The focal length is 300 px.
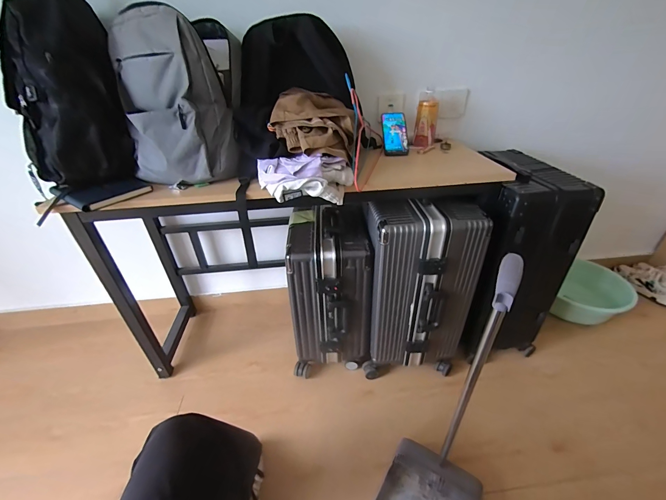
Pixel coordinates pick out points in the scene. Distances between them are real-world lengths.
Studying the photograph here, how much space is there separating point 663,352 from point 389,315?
3.996 ft

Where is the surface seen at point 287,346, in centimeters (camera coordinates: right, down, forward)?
(-18.2, 38.8, 119.8)

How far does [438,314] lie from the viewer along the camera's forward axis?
0.918 m

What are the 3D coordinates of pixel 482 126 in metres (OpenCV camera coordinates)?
(0.879, -0.726, 1.757)

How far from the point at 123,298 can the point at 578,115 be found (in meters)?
2.188

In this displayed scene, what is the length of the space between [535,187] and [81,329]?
1.816 m

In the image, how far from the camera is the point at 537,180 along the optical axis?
2.752 feet

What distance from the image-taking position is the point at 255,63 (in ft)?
2.565

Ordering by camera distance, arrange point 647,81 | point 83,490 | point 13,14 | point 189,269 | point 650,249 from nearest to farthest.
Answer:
point 13,14, point 83,490, point 189,269, point 647,81, point 650,249

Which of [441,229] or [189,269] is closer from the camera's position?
[441,229]

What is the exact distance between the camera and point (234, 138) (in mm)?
781

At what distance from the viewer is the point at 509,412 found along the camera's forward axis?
0.983 m

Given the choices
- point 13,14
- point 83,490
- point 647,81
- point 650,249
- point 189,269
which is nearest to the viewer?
point 13,14

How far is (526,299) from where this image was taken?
0.920 meters

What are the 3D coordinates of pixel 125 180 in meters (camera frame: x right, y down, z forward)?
(-0.533, -0.178, 0.767)

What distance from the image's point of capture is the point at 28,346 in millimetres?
1243

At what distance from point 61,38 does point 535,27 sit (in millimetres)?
1879

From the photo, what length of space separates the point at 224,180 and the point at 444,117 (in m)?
0.766

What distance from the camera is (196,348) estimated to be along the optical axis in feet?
3.969

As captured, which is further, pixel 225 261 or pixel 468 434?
pixel 225 261

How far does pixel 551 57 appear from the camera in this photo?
149.4cm

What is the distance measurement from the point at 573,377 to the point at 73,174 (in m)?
1.702

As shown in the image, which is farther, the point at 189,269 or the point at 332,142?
the point at 189,269
